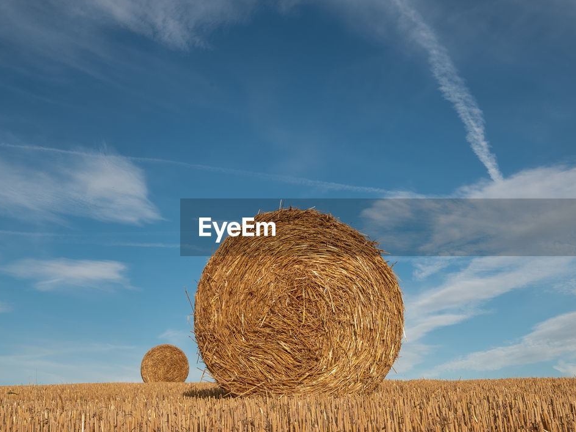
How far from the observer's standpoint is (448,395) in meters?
5.36

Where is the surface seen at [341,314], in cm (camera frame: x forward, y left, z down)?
(637, -65, 122)

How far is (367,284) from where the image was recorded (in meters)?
6.57

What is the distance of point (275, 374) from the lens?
620 cm

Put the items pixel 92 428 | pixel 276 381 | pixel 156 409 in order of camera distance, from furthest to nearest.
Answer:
1. pixel 276 381
2. pixel 156 409
3. pixel 92 428

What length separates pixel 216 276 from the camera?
6.49m

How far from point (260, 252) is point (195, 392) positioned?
2557 millimetres

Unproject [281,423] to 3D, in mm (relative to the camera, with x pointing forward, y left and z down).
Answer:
(2985, 38, 1205)

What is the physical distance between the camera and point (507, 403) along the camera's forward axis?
4.11 m

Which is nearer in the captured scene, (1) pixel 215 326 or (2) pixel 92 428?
(2) pixel 92 428

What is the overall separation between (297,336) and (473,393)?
2.07m

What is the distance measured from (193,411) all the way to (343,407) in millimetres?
1144

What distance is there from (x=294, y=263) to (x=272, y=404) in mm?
2225

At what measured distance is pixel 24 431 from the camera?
2960 mm

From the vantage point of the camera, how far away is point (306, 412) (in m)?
3.39

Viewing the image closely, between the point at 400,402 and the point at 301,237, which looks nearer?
the point at 400,402

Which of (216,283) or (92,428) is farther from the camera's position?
(216,283)

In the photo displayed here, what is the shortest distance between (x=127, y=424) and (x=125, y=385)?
30.1 feet

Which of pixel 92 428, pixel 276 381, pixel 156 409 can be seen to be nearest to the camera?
pixel 92 428

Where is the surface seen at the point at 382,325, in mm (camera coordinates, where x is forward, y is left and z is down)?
(6543, -1200, 1402)

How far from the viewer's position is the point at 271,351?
6251 millimetres

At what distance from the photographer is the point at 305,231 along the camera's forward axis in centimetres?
659

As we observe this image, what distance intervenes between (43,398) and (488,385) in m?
6.23
